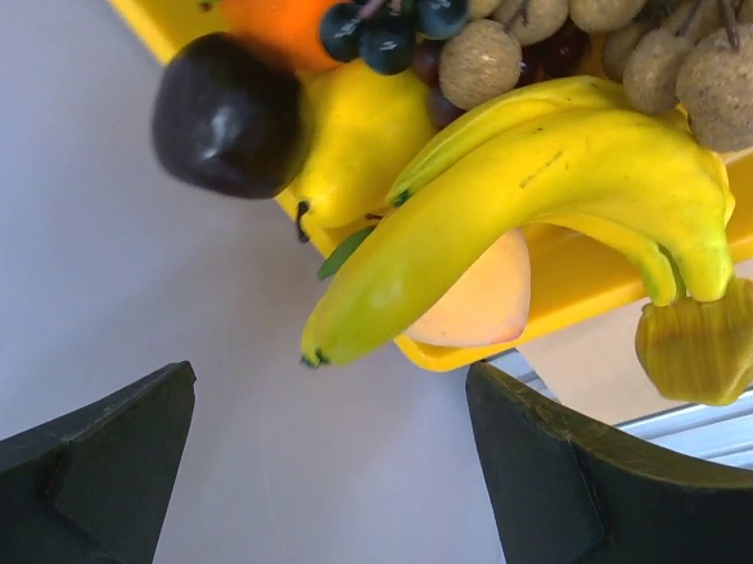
1. How far is the fingertip position from the banana at (626, 167)?
About 4.5 in from the banana at (626, 167).
2. Are the gripper fingertips closer than 8 in to the orange?
yes
